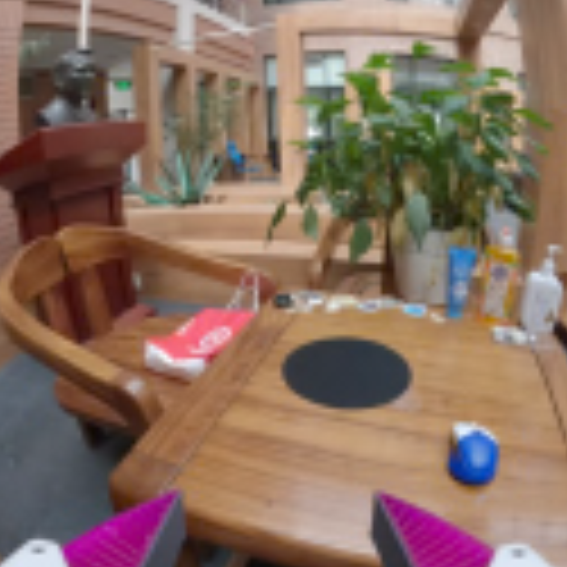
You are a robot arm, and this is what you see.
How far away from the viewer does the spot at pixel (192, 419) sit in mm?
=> It's roughly 528 millimetres from the lens.
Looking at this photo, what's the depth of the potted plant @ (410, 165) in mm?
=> Somewhere near 1154 millimetres.
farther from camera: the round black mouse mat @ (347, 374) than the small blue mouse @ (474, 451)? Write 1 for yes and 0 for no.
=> 1
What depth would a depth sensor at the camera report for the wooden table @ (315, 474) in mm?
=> It's 431 millimetres away.
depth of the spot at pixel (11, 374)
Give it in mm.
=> Close to 1653 millimetres.
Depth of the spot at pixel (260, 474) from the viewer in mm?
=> 433 millimetres from the camera.
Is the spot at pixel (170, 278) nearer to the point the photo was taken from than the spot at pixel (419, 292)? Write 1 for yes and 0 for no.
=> 0
